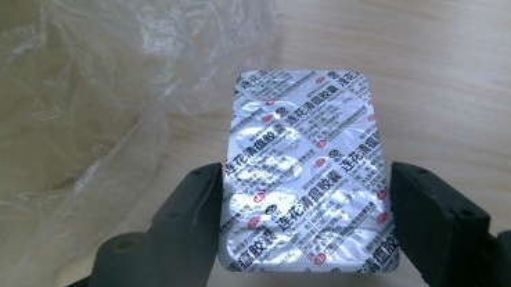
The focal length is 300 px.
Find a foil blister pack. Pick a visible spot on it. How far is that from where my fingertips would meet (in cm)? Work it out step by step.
Where the fingertips would meet: pixel (304, 189), depth ≈ 11.2 cm
Foil blister pack: pixel (308, 221), depth ≈ 9.0 cm
Ahead = object depth − fingertip depth = 9.0 − 11.2 = -2.2 cm
Right of the fingertips ≈ -0.1 cm
Down from the fingertips ≈ 0.8 cm
Total distance = √(ahead² + right² + down²) = √((-2.2)² + (-0.1)² + 0.8²) = 2.3 cm
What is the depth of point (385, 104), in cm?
18.0
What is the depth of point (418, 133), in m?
0.167
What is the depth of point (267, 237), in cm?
8.8
